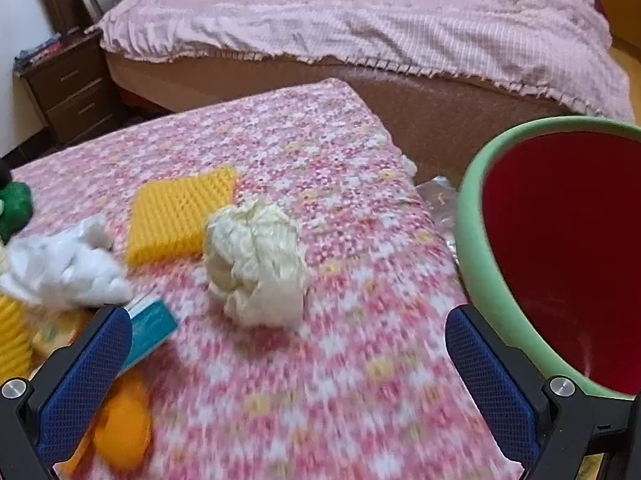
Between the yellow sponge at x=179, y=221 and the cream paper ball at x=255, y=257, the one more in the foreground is the cream paper ball.
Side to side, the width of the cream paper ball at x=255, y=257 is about 0.053 meters.
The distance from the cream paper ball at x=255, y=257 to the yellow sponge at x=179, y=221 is 0.088 meters.
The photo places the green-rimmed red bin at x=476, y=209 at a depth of 0.196 meters.
